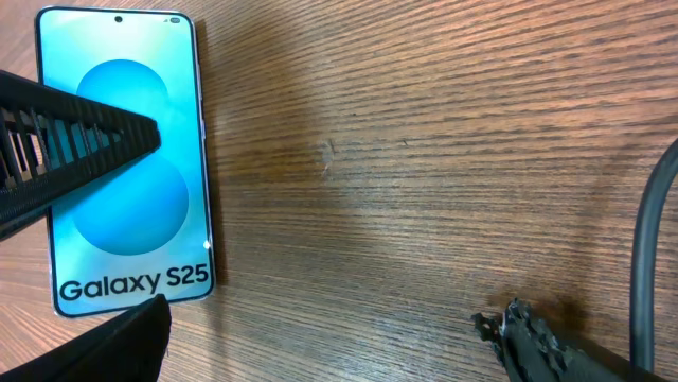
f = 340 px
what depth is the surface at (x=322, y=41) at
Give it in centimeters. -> ~14.0 centimeters
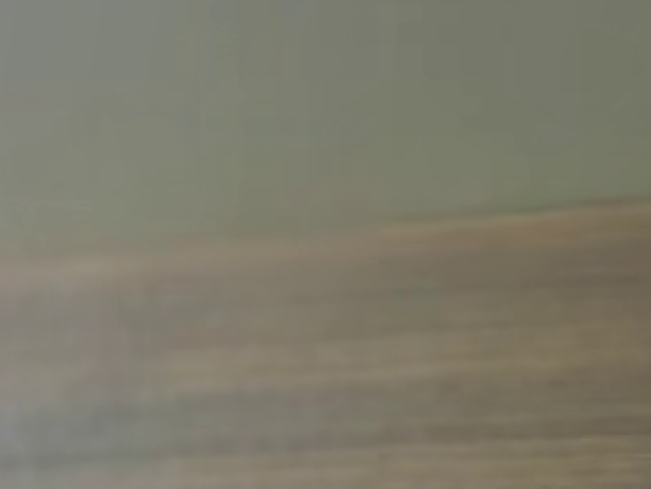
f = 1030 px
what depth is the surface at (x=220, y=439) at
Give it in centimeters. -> ~48.7 centimeters
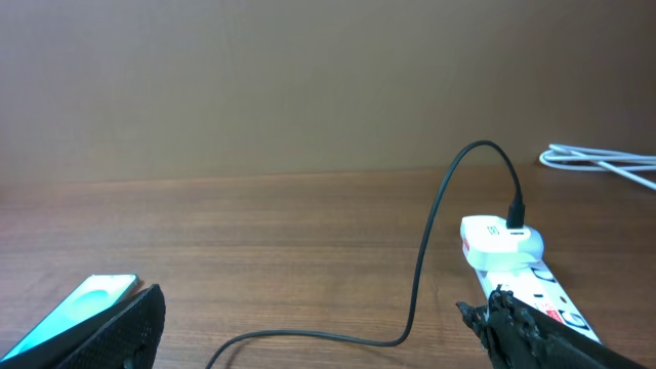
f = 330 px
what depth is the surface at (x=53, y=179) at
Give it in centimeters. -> ~71.4 centimeters
